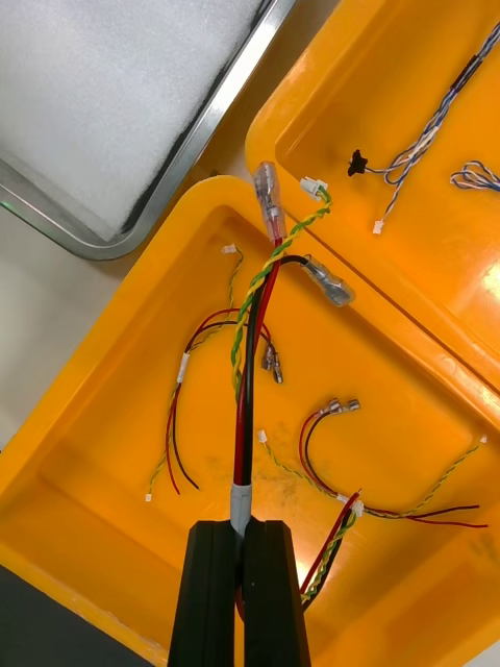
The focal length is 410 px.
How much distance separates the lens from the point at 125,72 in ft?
0.83

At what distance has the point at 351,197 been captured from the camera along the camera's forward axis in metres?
0.27

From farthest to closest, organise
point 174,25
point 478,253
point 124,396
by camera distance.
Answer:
point 124,396, point 478,253, point 174,25

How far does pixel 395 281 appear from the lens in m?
0.22

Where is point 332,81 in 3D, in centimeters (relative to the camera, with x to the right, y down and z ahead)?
(4.6, -12.7, 20.6)

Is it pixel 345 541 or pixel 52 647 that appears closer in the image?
pixel 345 541

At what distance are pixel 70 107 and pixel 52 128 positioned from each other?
0.058 ft

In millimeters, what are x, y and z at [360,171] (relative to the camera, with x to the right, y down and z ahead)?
(72, -97, 245)

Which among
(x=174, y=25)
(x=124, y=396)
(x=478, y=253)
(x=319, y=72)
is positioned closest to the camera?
(x=319, y=72)

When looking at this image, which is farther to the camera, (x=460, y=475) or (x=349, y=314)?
(x=460, y=475)

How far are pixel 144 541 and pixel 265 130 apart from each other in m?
0.33

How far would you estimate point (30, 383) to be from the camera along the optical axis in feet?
1.06

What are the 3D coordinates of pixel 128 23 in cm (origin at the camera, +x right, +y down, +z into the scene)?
(-6.8, -18.7, 24.5)

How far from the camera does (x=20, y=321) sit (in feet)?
1.01

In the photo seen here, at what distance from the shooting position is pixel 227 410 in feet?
1.02

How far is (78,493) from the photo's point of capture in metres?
0.34

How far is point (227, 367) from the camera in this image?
11.93 inches

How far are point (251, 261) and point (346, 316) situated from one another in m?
0.08

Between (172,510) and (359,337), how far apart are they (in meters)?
0.21

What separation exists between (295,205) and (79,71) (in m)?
0.17

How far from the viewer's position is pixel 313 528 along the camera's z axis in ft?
1.10

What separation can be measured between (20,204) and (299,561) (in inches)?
13.50

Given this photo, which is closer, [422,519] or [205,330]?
[205,330]
